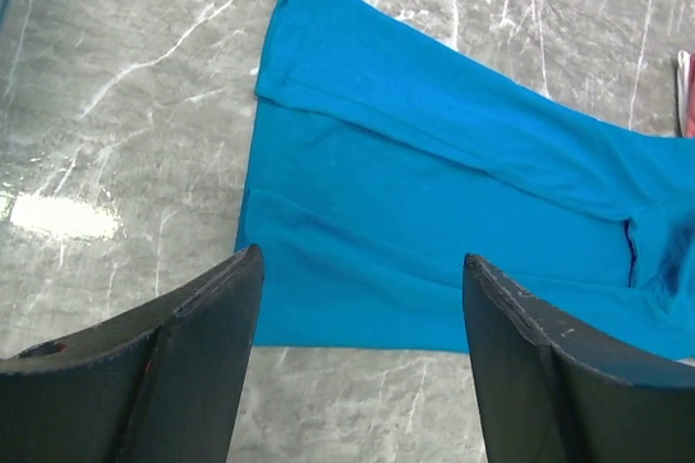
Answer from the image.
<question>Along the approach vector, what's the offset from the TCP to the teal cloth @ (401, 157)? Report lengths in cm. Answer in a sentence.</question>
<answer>In the pointing direction, the distance still to close between the jaws and the teal cloth @ (401, 157) is 18.0 cm.</answer>
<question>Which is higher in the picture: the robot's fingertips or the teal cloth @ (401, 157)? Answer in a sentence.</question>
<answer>The teal cloth @ (401, 157) is higher in the picture.</answer>
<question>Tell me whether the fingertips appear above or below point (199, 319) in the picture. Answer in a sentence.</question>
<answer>The fingertips appear above point (199, 319) in the picture.</answer>
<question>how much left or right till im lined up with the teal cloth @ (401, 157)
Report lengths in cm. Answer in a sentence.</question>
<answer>I need to move sideways to line up with the teal cloth @ (401, 157), and the move is 1.9 cm to the right.</answer>
